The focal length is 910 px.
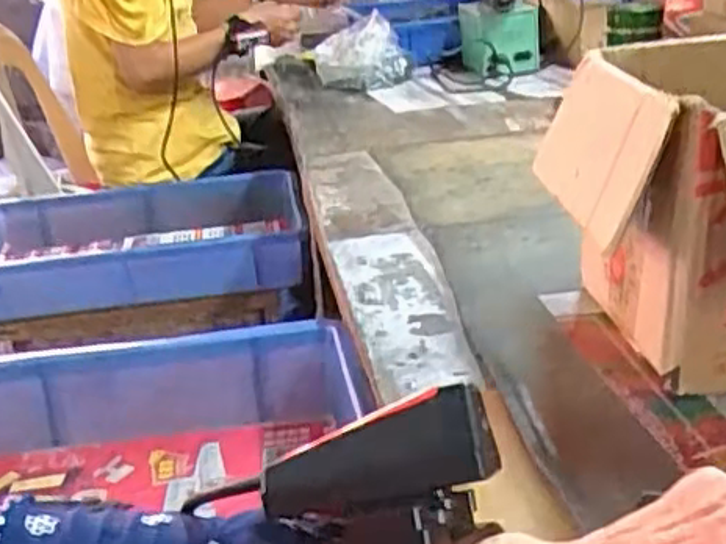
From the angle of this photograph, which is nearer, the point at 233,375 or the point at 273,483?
the point at 273,483

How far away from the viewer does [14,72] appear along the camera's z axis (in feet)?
5.289

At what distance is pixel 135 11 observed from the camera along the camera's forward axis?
4.358 feet

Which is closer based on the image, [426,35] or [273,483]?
[273,483]

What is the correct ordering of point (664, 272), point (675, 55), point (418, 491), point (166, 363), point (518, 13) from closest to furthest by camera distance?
point (418, 491), point (664, 272), point (675, 55), point (166, 363), point (518, 13)

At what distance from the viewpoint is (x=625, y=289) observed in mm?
511

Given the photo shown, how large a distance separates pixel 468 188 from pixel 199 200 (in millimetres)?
576

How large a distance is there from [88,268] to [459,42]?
0.668 metres

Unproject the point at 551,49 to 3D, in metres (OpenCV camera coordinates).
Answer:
(0.309, -0.366, 1.494)

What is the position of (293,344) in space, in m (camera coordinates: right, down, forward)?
(-0.051, 0.053, 0.659)

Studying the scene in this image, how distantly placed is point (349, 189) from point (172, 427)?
0.973 ft

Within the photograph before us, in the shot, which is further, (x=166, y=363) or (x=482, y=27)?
(x=482, y=27)

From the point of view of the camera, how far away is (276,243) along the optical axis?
41.76 inches

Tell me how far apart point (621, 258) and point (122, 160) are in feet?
3.753

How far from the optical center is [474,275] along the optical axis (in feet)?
2.102

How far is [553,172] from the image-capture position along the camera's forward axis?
51.6 centimetres

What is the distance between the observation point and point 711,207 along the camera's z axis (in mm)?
424

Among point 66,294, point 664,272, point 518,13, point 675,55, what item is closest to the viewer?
point 664,272

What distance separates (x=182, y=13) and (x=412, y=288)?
103.7 cm

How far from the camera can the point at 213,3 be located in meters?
1.696

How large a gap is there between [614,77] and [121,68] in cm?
107.3

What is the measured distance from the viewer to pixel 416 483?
0.862ft

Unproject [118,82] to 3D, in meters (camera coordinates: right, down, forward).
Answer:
(-0.386, -0.299, 1.420)
